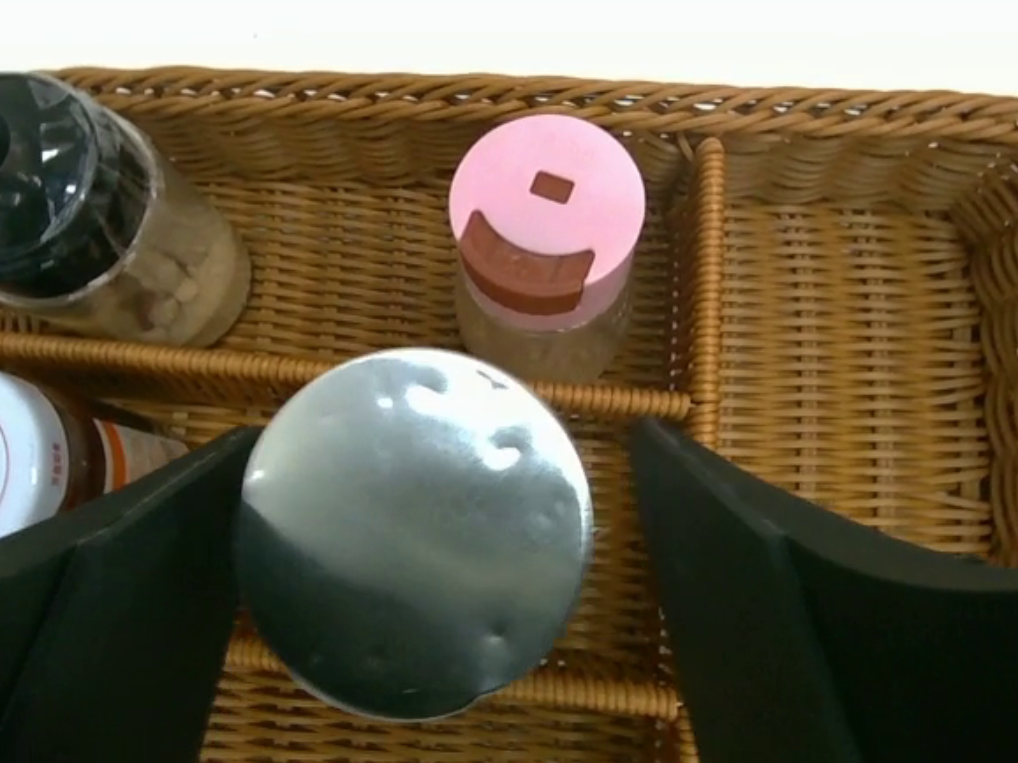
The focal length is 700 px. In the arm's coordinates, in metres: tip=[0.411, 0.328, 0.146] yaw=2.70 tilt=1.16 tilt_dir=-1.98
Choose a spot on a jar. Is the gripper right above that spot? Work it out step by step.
Jar: at (548, 191)
Going straight down, the gripper lands at: (448, 437)
Gap right in the image ≈ 0.025 m
Gap up in the image ≈ 0.058 m
Image right, in the arm's axes = (cos(yaw), sin(yaw)) = (cos(2.70), sin(2.70)) = (-0.904, 0.427)
Image up, in the arm's axes = (-sin(yaw), cos(yaw)) = (-0.427, -0.904)
Move = gap right × image right + gap up × image up = 0.025 × (-0.904, 0.427) + 0.058 × (-0.427, -0.904) = (-0.047, -0.042) m
New position = tip + move = (0.411, 0.328) + (-0.047, -0.042) = (0.364, 0.286) m
Length of the move = √((-0.047)² + (-0.042)²) = 0.063 m
Lined up (within 0.02 m)? 0.063 ≥ 0.02, so no
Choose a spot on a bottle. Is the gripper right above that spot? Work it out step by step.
Bottle: at (39, 196)
Going straight down, the gripper lands at: (448, 437)
Gap right in the image ≈ -0.102 m
Gap up in the image ≈ 0.063 m
Image right, in the arm's axes = (cos(yaw), sin(yaw)) = (cos(2.70), sin(2.70)) = (-0.904, 0.427)
Image up, in the arm's axes = (-sin(yaw), cos(yaw)) = (-0.427, -0.904)
Move = gap right × image right + gap up × image up = -0.102 × (-0.904, 0.427) + 0.063 × (-0.427, -0.904) = (0.065, -0.101) m
New position = tip + move = (0.411, 0.328) + (0.065, -0.101) = (0.476, 0.227) m
Length of the move = √(0.065² + (-0.101)²) = 0.120 m
Lined up (within 0.02 m)? 0.120 ≥ 0.02, so no
